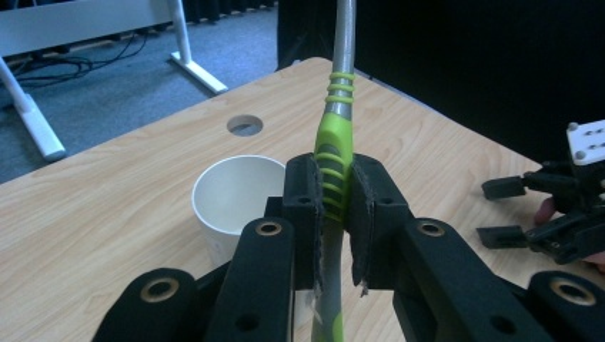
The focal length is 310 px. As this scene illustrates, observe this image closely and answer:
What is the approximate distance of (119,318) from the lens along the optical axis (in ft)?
0.169

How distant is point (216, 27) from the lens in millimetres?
2139

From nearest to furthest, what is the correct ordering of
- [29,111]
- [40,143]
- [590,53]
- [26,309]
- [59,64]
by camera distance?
[26,309]
[590,53]
[40,143]
[29,111]
[59,64]

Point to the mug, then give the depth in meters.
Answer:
[231, 200], 0.267 meters

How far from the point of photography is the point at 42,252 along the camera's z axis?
0.277m

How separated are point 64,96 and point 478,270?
184.9 cm

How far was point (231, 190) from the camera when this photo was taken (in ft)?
0.858

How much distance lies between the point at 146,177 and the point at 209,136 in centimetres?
9.6

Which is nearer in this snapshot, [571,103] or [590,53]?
[590,53]

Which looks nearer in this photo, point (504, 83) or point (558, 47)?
point (558, 47)

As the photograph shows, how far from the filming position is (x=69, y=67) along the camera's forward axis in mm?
1631

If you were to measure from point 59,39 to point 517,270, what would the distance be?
172.7cm

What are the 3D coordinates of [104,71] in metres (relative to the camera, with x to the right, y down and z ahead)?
(-1.049, -0.529, 1.632)

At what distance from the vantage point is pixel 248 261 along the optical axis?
62mm

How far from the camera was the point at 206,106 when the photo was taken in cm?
45.7

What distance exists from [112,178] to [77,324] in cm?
15.8

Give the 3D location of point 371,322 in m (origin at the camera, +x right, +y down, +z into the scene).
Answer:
(0.058, 0.127, 0.258)

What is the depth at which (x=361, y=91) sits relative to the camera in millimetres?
521
